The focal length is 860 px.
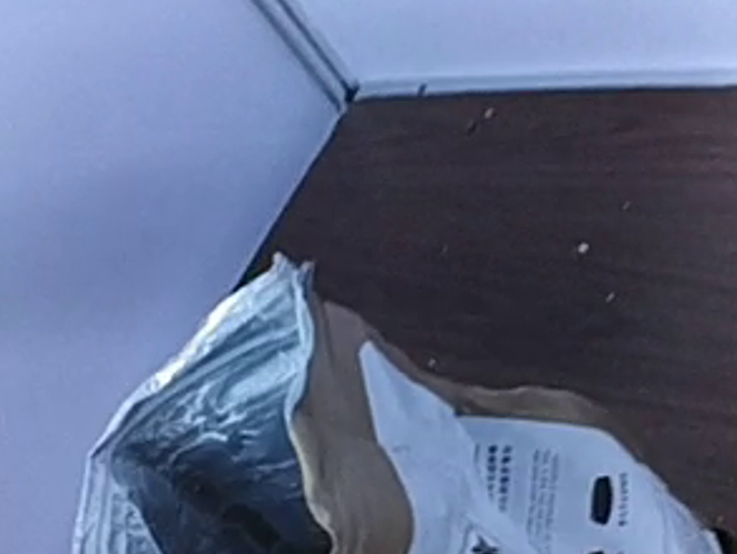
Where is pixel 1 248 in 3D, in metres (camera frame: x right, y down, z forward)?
(-0.334, -0.026, 0.728)

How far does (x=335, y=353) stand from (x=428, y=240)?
48.4cm

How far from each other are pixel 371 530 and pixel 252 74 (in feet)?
2.508

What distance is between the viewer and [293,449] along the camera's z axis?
232mm

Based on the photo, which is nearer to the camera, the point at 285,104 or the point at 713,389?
the point at 713,389

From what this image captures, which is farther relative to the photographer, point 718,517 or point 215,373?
point 718,517

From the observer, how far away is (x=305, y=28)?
0.927 metres

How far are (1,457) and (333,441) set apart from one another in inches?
24.53

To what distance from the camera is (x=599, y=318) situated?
22.85 inches

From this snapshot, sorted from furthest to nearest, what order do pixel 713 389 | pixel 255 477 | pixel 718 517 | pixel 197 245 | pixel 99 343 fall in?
pixel 197 245, pixel 99 343, pixel 713 389, pixel 718 517, pixel 255 477

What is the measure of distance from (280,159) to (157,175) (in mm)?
161

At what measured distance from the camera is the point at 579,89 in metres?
0.743

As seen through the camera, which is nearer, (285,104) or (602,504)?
(602,504)

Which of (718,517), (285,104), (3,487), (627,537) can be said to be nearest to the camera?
(627,537)

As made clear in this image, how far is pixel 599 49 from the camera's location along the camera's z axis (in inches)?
28.58

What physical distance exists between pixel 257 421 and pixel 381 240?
1.751 ft

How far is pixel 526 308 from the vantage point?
623 mm

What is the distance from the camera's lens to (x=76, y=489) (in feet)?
2.602

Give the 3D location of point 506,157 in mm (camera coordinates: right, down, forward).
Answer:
(121, -105, 741)

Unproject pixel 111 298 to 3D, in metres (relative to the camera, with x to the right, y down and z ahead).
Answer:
(-0.253, 0.020, 0.816)

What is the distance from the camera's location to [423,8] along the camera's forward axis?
80.3 centimetres

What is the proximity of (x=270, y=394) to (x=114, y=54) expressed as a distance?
2.097 feet

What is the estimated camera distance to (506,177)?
72.4 centimetres
